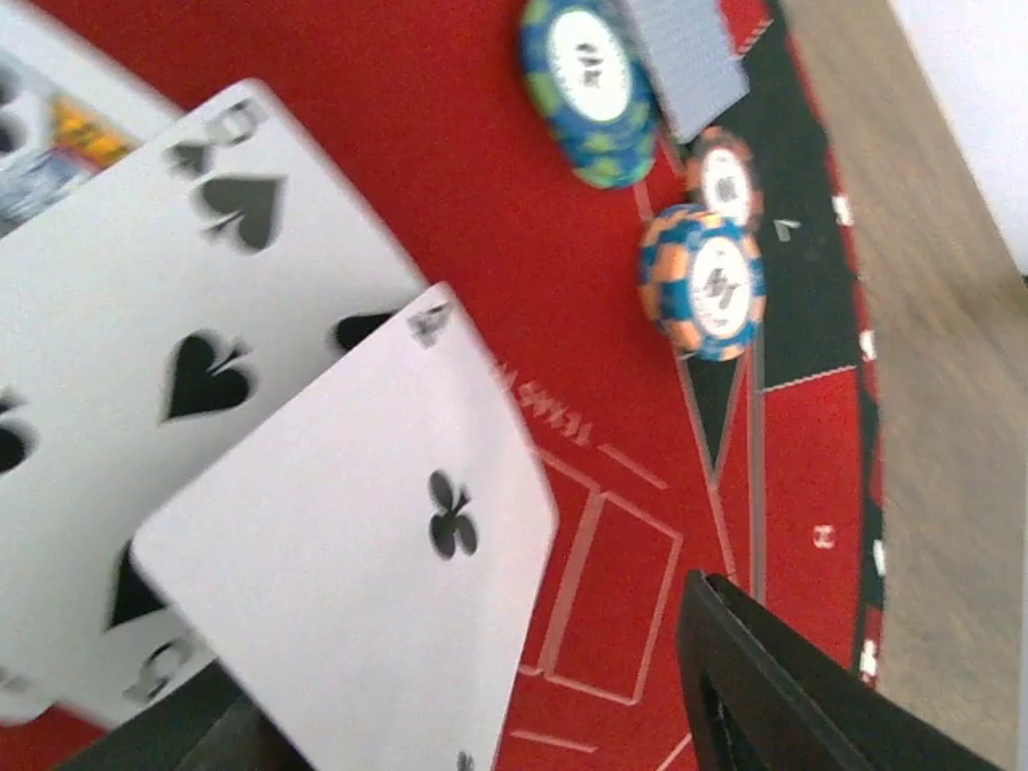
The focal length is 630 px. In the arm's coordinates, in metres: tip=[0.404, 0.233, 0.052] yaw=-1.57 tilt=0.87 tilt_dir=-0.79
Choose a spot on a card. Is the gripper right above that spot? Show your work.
Card: pixel (219, 265)
Going straight down, the gripper lands at: (412, 581)
Error right in the image ~ -0.040 m
Error up in the image ~ 0.053 m
Image right, in the arm's axes = (cos(yaw), sin(yaw)) = (cos(-1.57), sin(-1.57)) = (0.001, -1.000)
Image up, in the arm's axes = (-sin(yaw), cos(yaw)) = (1.000, 0.001)
Move = error right * image right + error up * image up = -0.040 * (0.001, -1.000) + 0.053 * (1.000, 0.001) = (0.053, 0.040) m
Target = tip + move = (0.404, 0.233) + (0.053, 0.040) = (0.457, 0.273) m
Length of the move = sqrt(0.053**2 + 0.040**2) = 0.066 m
Lined up (within 0.02 m)? 0.066 >= 0.02, so no
